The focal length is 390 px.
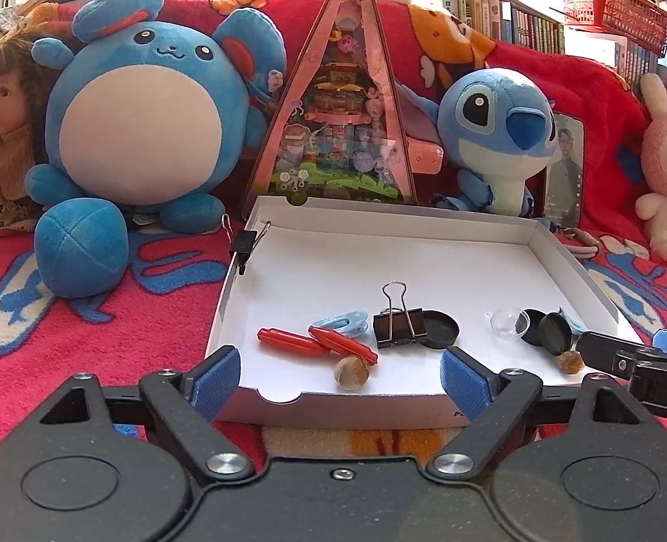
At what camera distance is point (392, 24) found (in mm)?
390

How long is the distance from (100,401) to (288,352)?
164 millimetres

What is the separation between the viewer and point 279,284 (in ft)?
0.969

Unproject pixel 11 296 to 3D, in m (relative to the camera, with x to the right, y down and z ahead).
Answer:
(-0.259, 0.024, 0.229)

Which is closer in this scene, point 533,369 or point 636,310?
point 533,369

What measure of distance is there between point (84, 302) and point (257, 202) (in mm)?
181

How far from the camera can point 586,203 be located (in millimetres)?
477

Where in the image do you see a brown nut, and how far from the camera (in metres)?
[352, 372], 0.211 metres

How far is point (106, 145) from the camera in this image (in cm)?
26.8

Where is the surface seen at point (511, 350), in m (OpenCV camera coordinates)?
(0.131, 0.060, 0.260)

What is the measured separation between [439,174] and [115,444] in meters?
0.404

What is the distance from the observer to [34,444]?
0.053m

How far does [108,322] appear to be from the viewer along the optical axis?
234 mm

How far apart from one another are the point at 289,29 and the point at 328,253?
254 millimetres

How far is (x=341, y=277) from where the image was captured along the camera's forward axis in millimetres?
315

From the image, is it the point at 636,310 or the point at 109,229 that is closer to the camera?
the point at 109,229

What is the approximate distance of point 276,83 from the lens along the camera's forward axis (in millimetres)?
339

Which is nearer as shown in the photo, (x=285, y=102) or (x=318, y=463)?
(x=318, y=463)
